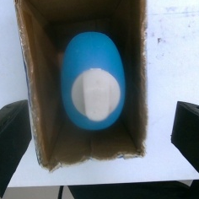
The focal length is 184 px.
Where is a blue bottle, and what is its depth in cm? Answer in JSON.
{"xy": [92, 81], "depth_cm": 11.8}
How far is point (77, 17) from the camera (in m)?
0.26
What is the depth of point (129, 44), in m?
0.18
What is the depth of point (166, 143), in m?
0.33
